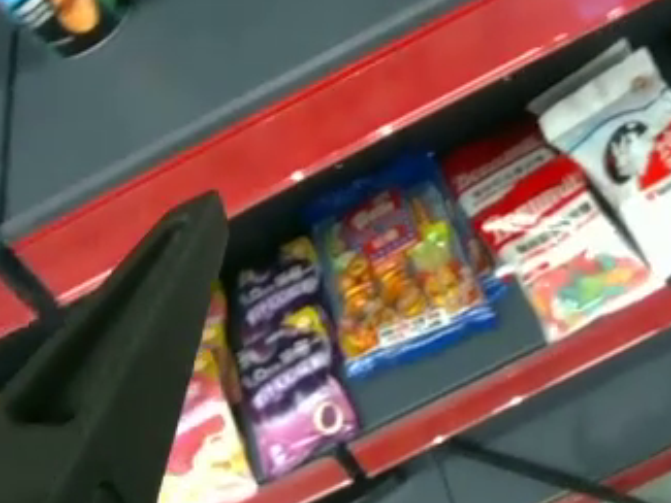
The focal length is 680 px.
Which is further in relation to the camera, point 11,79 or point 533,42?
point 11,79

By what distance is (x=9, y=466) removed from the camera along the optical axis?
7.7cm

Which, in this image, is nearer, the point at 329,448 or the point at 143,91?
the point at 143,91

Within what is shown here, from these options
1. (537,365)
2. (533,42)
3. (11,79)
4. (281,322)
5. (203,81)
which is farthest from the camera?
(281,322)

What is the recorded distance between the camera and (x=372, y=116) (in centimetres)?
34.0

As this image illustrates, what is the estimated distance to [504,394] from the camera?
65.9 centimetres

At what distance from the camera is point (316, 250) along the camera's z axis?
788 mm

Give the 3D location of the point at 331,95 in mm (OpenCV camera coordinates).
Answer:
(-1, -76, 338)

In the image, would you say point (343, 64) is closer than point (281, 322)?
Yes

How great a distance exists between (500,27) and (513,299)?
403 mm

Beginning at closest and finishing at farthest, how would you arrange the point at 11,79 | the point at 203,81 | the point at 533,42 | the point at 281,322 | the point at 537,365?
1. the point at 533,42
2. the point at 203,81
3. the point at 11,79
4. the point at 537,365
5. the point at 281,322

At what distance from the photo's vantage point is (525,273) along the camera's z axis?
665mm

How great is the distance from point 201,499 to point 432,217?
38.0cm

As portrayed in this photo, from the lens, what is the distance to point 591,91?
0.691 meters

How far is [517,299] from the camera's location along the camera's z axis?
67.5 cm

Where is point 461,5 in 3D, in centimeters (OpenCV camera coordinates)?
(6.1, -11.8, 32.2)

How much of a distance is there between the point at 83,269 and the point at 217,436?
407mm

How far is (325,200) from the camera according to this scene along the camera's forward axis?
809 mm

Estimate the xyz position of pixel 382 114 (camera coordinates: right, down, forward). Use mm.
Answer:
(25, -68, 339)

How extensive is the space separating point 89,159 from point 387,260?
0.403 meters

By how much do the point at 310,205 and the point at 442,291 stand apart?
21.0cm

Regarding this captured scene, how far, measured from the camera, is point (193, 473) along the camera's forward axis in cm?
73.9

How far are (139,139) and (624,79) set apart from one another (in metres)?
0.534
